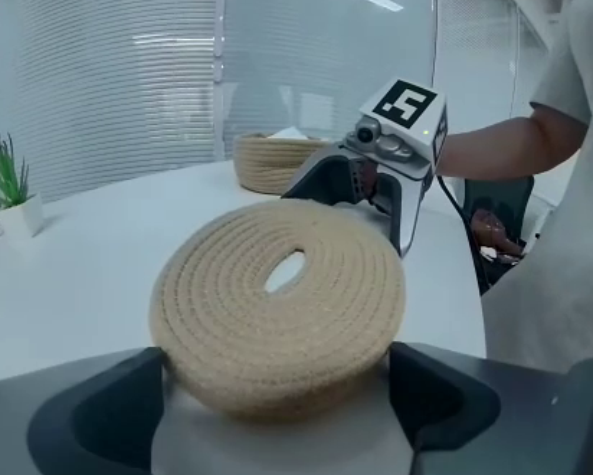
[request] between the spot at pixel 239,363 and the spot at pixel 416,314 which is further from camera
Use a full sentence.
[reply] Seen from the camera, of the spot at pixel 239,363 and the spot at pixel 416,314 the further one is the spot at pixel 416,314.
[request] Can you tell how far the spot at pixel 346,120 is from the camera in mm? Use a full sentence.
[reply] The spot at pixel 346,120 has a depth from the camera of 926 millimeters.
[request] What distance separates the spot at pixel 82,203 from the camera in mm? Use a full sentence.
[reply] The camera sees the spot at pixel 82,203 at a depth of 276 millimeters.
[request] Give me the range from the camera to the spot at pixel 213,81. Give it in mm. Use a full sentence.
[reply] The spot at pixel 213,81 lies at roughly 684 millimeters from the camera.
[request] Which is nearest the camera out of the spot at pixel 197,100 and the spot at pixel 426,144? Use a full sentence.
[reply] In this photo, of the spot at pixel 197,100 and the spot at pixel 426,144, the one closer to the camera is the spot at pixel 426,144.
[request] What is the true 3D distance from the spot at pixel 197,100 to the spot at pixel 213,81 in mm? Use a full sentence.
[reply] Taking depth into account, the spot at pixel 197,100 and the spot at pixel 213,81 are 93 millimeters apart.
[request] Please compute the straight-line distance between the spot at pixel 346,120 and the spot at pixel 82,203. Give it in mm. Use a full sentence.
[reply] Measured in 3D, the distance from the spot at pixel 346,120 to the spot at pixel 82,203 is 1006 millimeters.
